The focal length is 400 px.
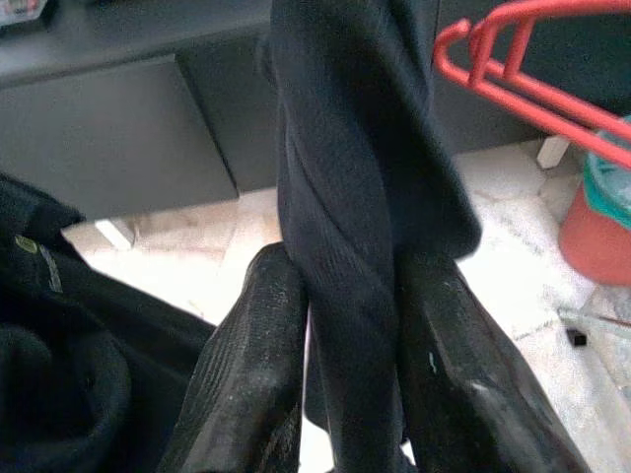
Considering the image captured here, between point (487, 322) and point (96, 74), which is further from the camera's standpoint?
point (96, 74)

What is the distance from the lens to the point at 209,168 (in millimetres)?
729

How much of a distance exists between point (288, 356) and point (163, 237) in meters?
1.03

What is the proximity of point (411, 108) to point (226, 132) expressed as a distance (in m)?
0.64

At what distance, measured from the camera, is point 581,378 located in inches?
28.52

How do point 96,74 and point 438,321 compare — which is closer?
point 438,321

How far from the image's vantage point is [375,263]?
2.87 inches

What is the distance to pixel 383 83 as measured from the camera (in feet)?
0.23

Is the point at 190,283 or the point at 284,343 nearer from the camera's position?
the point at 284,343

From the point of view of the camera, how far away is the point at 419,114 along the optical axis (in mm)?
73

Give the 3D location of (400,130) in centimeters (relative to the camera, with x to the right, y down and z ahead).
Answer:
(1.5, -2.0, 7.5)

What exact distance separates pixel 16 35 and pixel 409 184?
28.88 inches

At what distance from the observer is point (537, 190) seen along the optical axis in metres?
0.94

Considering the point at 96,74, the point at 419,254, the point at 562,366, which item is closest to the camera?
the point at 419,254

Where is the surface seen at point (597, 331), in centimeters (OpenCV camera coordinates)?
(53.0, 18.1, 76.3)

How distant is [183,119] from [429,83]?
61.7cm

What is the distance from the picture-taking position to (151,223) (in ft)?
3.41

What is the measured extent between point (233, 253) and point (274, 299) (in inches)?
36.03

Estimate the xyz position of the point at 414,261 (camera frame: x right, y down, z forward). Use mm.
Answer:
(19, 5, 81)

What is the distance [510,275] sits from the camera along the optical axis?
845 millimetres

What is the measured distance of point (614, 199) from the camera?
2.083 feet

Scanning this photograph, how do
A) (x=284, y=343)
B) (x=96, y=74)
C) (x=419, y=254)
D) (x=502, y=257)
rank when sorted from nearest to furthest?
(x=284, y=343)
(x=419, y=254)
(x=96, y=74)
(x=502, y=257)

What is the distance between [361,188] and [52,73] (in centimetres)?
63.3
